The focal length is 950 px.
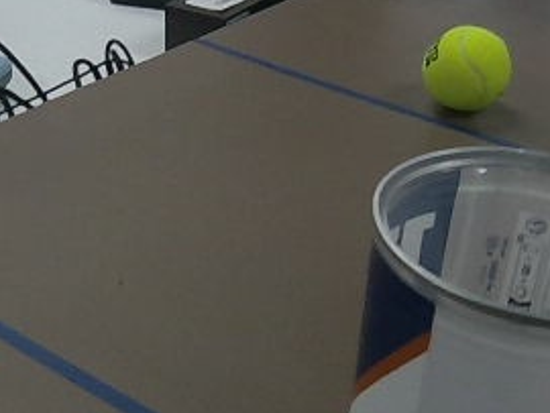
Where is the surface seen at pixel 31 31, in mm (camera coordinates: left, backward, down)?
(300, -1156, -216)

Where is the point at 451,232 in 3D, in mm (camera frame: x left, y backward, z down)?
(-48, -262, 7)

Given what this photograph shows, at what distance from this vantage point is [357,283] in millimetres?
564

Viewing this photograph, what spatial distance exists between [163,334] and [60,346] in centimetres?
5.6

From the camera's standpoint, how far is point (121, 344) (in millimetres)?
501

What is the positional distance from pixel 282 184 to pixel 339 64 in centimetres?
22.5

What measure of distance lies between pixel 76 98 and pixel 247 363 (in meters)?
0.342

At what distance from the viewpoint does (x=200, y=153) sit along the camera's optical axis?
69.2 cm

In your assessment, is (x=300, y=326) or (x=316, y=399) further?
(x=300, y=326)

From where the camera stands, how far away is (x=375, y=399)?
23.4 centimetres

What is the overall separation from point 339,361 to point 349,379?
15 mm

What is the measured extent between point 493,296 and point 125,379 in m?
0.257

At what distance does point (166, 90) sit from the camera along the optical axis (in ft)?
2.566

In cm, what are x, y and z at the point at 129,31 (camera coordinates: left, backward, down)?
(18.2, -117.7, -21.9)

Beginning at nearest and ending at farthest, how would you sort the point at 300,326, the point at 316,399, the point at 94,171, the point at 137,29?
1. the point at 316,399
2. the point at 300,326
3. the point at 94,171
4. the point at 137,29

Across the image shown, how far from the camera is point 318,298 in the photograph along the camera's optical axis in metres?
0.550

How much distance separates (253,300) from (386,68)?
1.206ft

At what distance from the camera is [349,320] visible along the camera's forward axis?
53.3 cm

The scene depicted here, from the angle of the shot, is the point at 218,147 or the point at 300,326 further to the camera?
the point at 218,147

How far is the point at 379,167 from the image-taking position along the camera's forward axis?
0.688 m

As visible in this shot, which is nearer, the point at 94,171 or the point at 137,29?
the point at 94,171

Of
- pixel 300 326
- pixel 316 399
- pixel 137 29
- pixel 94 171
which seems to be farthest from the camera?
pixel 137 29

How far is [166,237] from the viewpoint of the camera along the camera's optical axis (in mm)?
594
